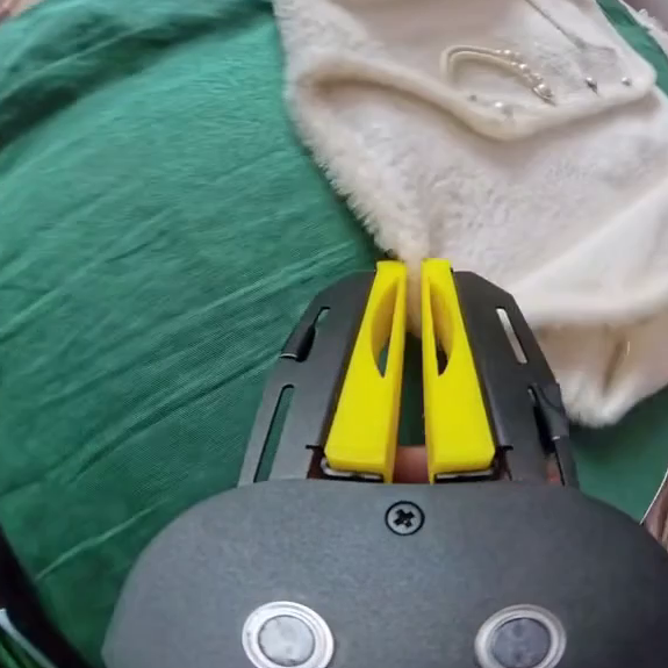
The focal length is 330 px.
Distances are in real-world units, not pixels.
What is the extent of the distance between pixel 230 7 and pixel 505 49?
11.97 inches

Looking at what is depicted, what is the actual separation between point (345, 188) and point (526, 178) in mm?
167

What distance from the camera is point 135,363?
190 millimetres

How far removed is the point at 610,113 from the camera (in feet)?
0.824

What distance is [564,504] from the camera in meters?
0.046

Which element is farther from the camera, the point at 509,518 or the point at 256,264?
the point at 256,264

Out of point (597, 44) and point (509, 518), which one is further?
point (597, 44)

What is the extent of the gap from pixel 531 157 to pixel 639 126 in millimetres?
274

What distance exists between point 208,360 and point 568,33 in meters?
0.602

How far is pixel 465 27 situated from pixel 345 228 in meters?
0.289

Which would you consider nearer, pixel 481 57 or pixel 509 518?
pixel 509 518

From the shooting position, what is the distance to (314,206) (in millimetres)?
205

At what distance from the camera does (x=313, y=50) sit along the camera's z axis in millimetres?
184

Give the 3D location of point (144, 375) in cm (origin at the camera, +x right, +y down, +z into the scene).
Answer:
(-11.8, 2.9, 19.1)

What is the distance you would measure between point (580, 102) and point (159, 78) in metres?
0.453

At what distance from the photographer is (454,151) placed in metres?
0.213

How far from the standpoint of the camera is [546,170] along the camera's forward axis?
23.1 cm

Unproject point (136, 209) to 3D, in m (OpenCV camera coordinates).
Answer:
(-0.137, -0.074, 0.193)

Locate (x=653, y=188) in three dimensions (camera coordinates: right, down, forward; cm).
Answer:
(39.1, -16.6, 24.3)

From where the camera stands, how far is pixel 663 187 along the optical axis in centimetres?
23.4

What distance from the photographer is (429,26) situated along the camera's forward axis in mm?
222
